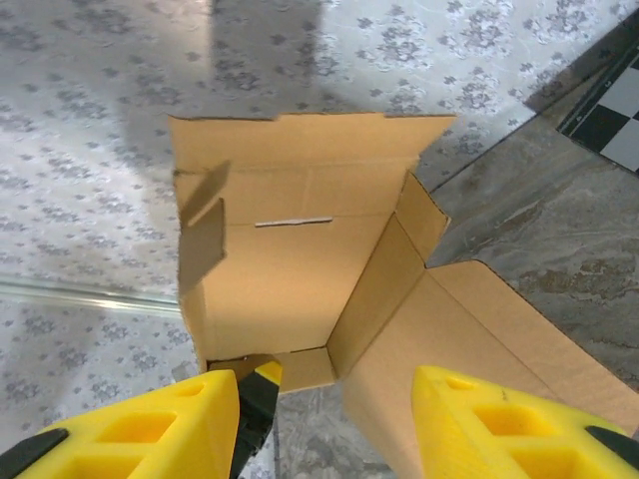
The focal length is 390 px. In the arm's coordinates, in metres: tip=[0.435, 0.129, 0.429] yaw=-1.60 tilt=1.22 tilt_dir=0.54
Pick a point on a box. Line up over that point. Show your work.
Box: at (312, 225)
Where the gripper would land: right of the image
Gap right in the image: about -0.131 m
Gap up in the image: about 0.131 m
Image right, in the arm's axes = (cos(yaw), sin(yaw)) = (cos(-1.60), sin(-1.60)) = (-0.029, -1.000)
Image up, in the arm's axes = (-sin(yaw), cos(yaw)) = (1.000, -0.029)
Move = gap right * image right + gap up * image up = -0.131 * (-0.029, -1.000) + 0.131 * (1.000, -0.029) = (0.135, 0.127) m
New position = tip + move = (0.435, 0.129) + (0.135, 0.127) = (0.570, 0.256) m
Length of the move = sqrt(0.135^2 + 0.127^2) = 0.185 m
Lined up already (within 0.02 m)? 0.185 >= 0.02, so no
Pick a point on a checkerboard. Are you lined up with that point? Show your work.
Checkerboard: at (602, 124)
Where the gripper would land: right of the image
Gap right in the image: about -0.006 m
Gap up in the image: about 0.273 m
Image right, in the arm's axes = (cos(yaw), sin(yaw)) = (cos(-1.60), sin(-1.60)) = (-0.029, -1.000)
Image up, in the arm's axes = (-sin(yaw), cos(yaw)) = (1.000, -0.029)
Move = gap right * image right + gap up * image up = -0.006 * (-0.029, -1.000) + 0.273 * (1.000, -0.029) = (0.273, -0.002) m
New position = tip + move = (0.435, 0.129) + (0.273, -0.002) = (0.708, 0.127) m
Length of the move = sqrt(0.273^2 + (-0.002)^2) = 0.273 m
Lined up (within 0.02 m)? 0.273 >= 0.02, so no
